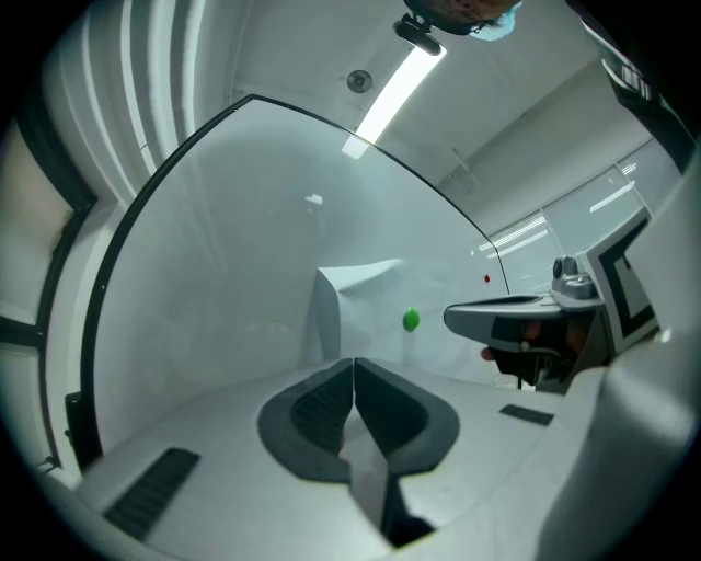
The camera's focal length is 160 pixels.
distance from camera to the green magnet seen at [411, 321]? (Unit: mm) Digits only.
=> 216
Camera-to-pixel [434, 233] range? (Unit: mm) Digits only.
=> 351
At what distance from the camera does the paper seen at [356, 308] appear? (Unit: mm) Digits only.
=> 163
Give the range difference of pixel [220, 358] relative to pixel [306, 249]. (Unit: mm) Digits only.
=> -72
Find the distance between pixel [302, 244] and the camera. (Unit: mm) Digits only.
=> 180
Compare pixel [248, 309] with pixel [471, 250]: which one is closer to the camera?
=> pixel [248, 309]
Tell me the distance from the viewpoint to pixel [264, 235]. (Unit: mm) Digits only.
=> 161
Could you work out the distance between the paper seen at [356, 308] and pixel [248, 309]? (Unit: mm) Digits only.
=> 102
